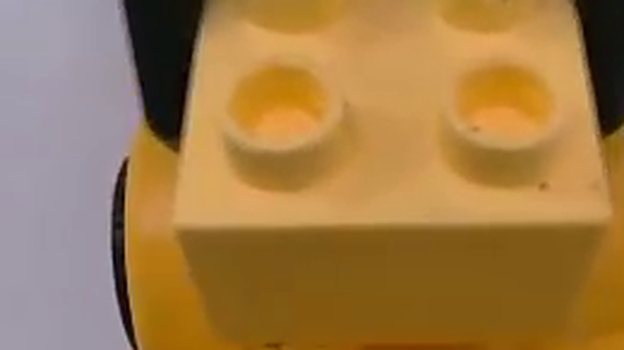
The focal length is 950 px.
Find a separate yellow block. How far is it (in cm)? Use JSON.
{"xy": [394, 169], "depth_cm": 7.0}
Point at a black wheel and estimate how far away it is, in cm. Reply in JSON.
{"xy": [116, 212], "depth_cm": 9.8}
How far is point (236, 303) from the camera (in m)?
0.07
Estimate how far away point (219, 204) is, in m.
0.07
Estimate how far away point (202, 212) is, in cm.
6.7
